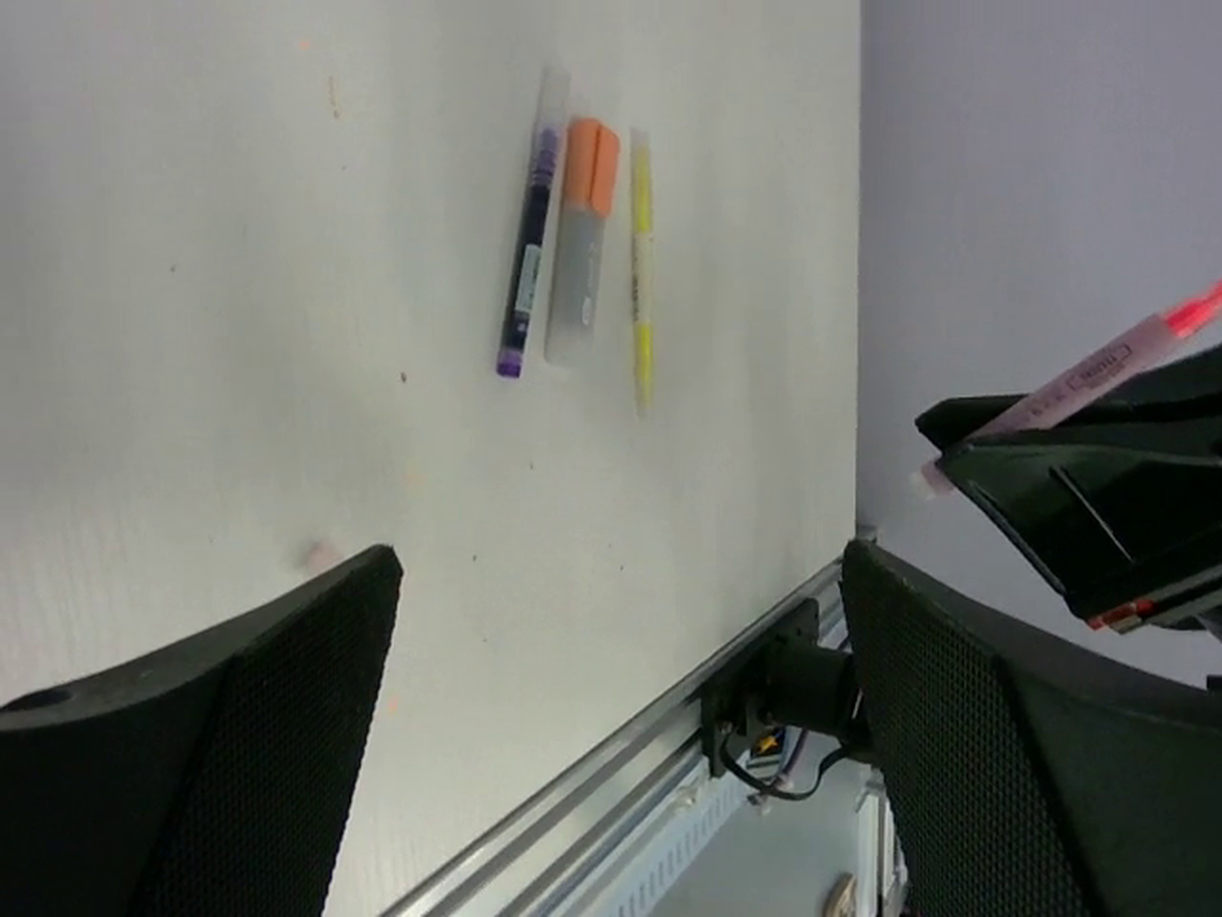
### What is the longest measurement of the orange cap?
About 4.1 centimeters.

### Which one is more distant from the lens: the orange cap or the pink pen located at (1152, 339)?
the orange cap

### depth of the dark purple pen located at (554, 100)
The camera is 34.1 centimeters from the dark purple pen located at (554, 100).

